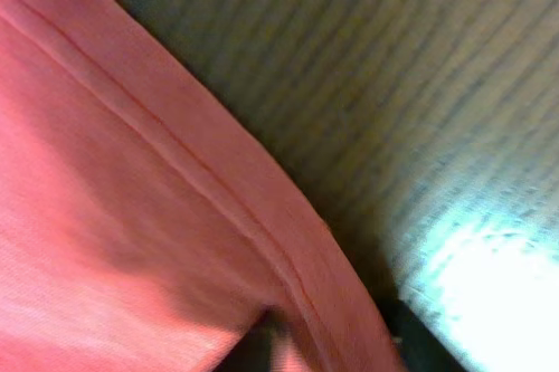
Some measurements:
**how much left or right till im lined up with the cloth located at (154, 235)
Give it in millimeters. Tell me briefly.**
Should be 43 mm to the left.

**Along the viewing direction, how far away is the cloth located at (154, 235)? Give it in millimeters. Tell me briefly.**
87 mm from the camera.

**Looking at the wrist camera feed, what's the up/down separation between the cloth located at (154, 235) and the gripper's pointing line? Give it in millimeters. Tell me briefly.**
Just 27 mm up.

